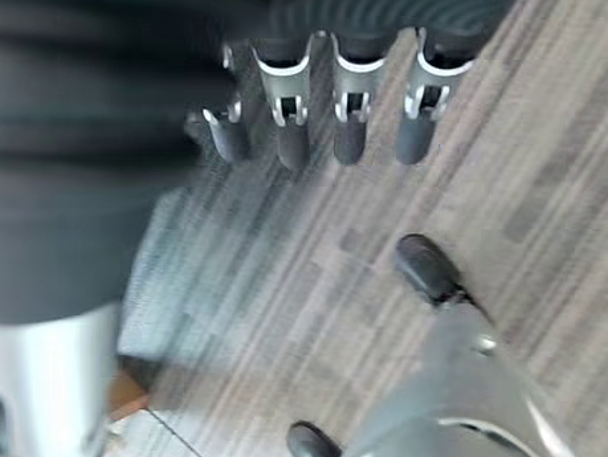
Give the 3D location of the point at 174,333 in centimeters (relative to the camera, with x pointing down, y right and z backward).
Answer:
(19.4, -24.1, -76.4)

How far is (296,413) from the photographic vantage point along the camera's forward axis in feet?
2.232

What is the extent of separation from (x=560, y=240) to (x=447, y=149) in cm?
19.0

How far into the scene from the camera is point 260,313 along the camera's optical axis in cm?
70.4

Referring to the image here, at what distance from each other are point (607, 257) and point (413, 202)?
0.810 ft

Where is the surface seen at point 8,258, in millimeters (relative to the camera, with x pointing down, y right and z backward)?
(5, -46, -64)

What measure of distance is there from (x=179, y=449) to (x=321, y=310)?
0.385 metres

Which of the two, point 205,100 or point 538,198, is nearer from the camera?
point 205,100

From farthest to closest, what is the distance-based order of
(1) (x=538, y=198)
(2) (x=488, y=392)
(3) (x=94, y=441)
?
(1) (x=538, y=198), (2) (x=488, y=392), (3) (x=94, y=441)

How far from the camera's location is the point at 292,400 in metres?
0.683

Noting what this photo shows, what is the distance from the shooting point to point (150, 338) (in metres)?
0.781

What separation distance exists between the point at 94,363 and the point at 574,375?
62.9cm

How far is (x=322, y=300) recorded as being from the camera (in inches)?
26.27

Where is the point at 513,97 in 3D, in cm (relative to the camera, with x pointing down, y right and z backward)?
(-17.8, 28.3, -57.6)

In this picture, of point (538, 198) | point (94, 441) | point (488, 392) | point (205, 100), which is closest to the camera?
point (205, 100)

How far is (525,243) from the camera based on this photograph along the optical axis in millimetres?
572

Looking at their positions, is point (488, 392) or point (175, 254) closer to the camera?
point (488, 392)

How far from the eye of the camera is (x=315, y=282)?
0.671 meters

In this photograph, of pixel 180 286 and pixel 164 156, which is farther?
pixel 180 286

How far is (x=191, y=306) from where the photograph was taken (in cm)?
75.1

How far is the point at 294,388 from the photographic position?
68.2 cm

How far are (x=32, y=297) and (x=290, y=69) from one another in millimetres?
89

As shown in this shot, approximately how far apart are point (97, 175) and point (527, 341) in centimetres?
62.5
